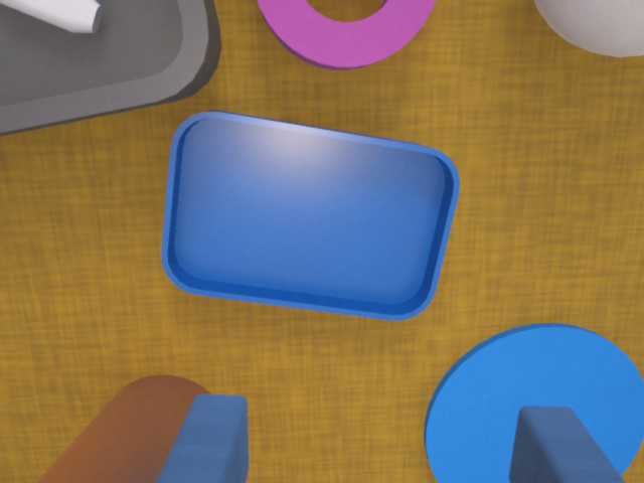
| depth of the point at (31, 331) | 198 millimetres |
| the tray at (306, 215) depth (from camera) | 188 millimetres |
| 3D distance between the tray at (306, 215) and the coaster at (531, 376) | 117 millimetres |
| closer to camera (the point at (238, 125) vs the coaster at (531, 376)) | The point at (238, 125) |
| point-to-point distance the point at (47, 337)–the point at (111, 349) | 24 millimetres |
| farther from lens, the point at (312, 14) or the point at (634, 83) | The point at (634, 83) |
